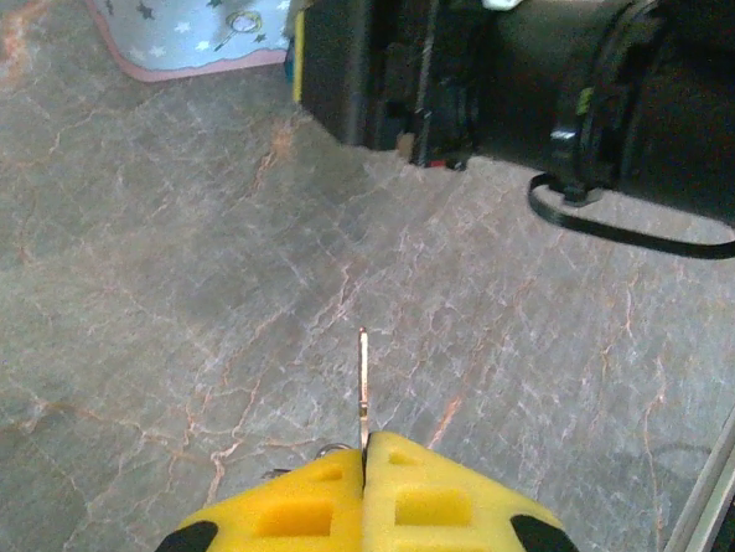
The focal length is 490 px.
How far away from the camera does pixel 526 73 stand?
0.151m

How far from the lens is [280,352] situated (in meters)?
0.219

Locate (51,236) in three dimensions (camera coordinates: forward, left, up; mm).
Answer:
(178, 118, 15)

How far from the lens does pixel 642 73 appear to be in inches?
5.17

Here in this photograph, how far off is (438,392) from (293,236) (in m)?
0.115

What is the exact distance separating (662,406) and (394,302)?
275mm

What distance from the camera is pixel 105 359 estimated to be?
7.05 inches

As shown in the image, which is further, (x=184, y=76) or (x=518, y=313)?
(x=518, y=313)

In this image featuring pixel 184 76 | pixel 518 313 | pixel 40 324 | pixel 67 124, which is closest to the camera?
pixel 40 324

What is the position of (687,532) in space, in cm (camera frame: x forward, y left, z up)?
(37.2, -24.5, -19.6)

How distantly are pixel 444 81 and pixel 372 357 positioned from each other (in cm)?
13.8

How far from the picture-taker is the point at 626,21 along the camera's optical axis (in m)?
0.132

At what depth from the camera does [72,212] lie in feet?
0.604

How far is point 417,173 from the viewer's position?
29.5 centimetres

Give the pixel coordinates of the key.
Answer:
[363, 378]

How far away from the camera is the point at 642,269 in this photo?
427mm

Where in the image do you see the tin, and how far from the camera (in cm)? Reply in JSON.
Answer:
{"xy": [192, 34], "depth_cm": 19.1}

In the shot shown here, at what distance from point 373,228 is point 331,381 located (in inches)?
3.39

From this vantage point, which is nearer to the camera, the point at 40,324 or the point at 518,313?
the point at 40,324
